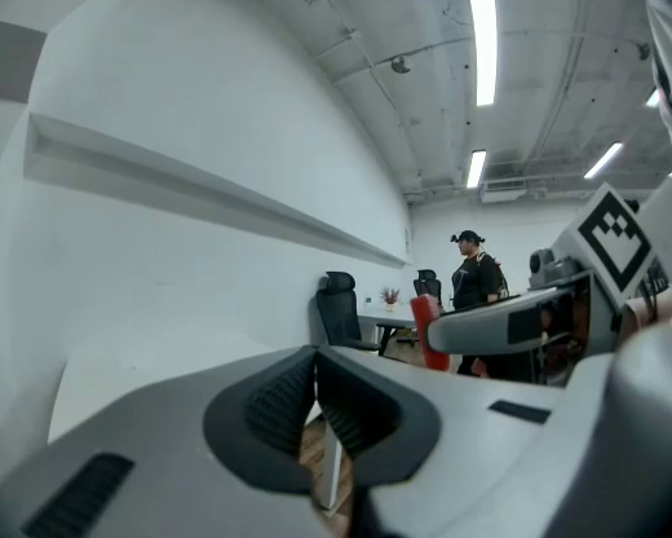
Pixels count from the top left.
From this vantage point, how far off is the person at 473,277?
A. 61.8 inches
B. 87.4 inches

A. 61.8 inches

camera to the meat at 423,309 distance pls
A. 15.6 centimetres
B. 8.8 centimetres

A. 15.6 centimetres

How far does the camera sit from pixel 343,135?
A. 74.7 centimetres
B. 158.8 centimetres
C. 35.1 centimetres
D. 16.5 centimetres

B. 158.8 centimetres

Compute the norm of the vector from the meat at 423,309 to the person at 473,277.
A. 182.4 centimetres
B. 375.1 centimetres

A. 182.4 centimetres

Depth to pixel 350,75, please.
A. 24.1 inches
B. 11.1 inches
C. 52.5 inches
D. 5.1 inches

C. 52.5 inches

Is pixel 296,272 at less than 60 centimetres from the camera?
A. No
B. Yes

A. No

